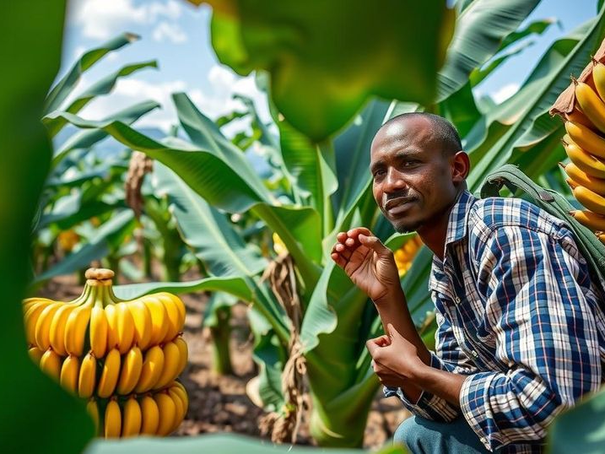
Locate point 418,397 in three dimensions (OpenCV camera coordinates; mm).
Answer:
(222, 325, 1096)

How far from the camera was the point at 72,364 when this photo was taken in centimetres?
114

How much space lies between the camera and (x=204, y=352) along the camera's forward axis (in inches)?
148

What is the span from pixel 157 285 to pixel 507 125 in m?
1.02

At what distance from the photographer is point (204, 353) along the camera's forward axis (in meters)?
3.75

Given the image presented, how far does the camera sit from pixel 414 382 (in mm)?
942

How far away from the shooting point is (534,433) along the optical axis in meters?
0.77

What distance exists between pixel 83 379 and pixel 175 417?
237mm

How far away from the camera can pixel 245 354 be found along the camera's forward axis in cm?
377

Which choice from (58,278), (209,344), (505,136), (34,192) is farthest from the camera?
(58,278)

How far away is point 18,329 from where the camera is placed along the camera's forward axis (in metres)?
0.22

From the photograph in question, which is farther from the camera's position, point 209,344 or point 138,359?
point 209,344

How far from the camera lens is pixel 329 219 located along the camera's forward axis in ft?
5.56

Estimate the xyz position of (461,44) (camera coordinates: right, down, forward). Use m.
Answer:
(0.39, -0.45, 1.41)

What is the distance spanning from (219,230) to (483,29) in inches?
40.4

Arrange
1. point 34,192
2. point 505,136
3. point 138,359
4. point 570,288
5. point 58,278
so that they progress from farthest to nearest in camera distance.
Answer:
point 58,278, point 505,136, point 138,359, point 570,288, point 34,192

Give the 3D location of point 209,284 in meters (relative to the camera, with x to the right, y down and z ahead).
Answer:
(-0.25, 0.16, 1.57)

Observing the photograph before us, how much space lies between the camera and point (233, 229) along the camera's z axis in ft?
6.62

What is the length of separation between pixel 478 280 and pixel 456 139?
271 millimetres

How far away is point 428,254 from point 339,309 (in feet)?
0.91

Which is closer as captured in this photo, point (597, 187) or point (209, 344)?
point (597, 187)

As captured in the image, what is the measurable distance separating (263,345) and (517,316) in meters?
1.55

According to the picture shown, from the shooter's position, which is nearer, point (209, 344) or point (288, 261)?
point (288, 261)
